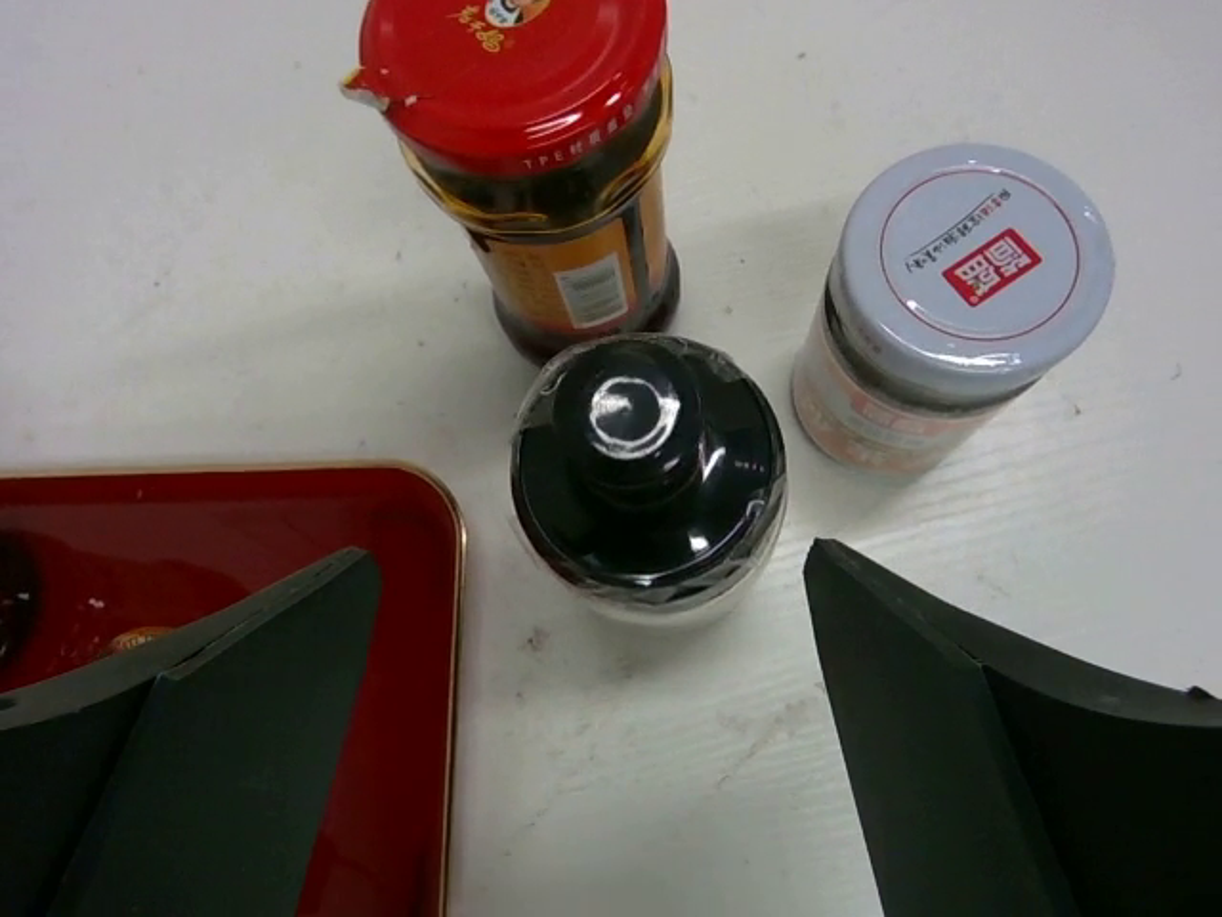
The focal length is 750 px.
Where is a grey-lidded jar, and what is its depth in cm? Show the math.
Location: (969, 277)
Edge pixels: (855, 203), (1014, 396)
Size in the image = √((1014 − 855)² + (396 − 203)²) = 250 px
Physical size ≈ 6.0 cm
Distance from the camera = focal length × physical size ÷ size in the image = 750 × 6.0 ÷ 250 = 18.0 cm
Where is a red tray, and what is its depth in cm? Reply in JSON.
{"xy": [142, 549], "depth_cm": 27.3}
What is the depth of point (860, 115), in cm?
29.3
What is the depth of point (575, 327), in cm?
23.3
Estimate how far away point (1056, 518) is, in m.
0.246
